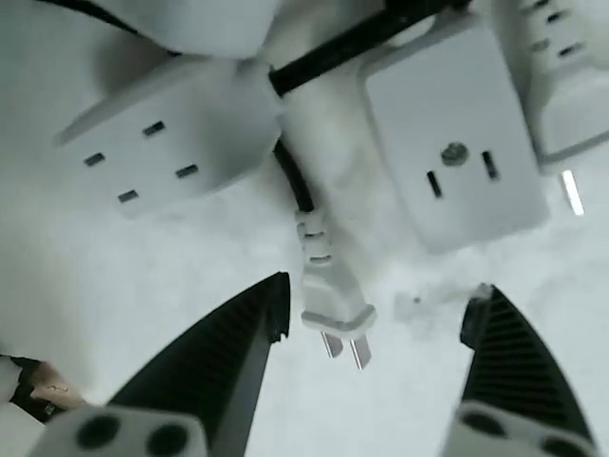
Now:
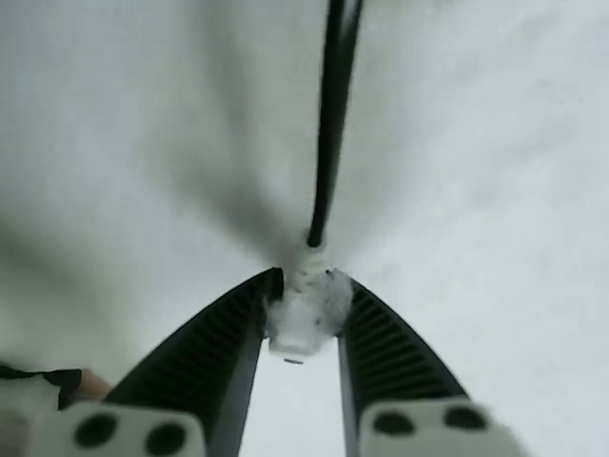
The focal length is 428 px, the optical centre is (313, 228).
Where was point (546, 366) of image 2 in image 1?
[393, 436]
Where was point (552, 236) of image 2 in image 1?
[408, 356]
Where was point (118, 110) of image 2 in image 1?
[100, 195]
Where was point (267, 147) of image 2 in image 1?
[210, 247]
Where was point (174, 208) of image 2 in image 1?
[130, 266]
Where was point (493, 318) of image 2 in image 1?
[358, 396]
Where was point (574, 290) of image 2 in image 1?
[419, 393]
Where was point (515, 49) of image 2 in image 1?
[397, 238]
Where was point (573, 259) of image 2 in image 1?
[421, 374]
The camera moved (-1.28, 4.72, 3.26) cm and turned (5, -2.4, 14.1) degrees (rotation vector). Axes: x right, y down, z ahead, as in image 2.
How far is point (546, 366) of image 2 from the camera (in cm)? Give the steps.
Same point in image 1: (393, 436)
Lens distortion: small
With the camera's turn undone = (393, 436) rotated by (-5, 2.4, -14.1) degrees = (472, 457)
Shift in y = 457 - 366 = 91 px
Pixels from centre = 457 - 228 = 229 px
Depth = (focal length * move down - pixels from centre * move ahead) / shift = (428 * 4.72 - 229 * 3.26) / 91 = (2020.16 - 746.54) / 91 = 1273.62 / 91 = 14.0 cm
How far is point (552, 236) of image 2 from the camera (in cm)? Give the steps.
Same point in image 1: (408, 356)
Lens distortion: small
With the camera's turn undone = (408, 356) rotated by (-5, 2.4, -14.1) degrees = (464, 369)
Shift in y = 369 - 236 = 133 px
Pixels from centre = 369 - 228 = 141 px
Depth = (focal length * move down - pixels from centre * move ahead) / shift = (428 * 4.72 - 141 * 3.26) / 133 = (2020.16 - 459.66) / 133 = 1560.5 / 133 = 11.7 cm
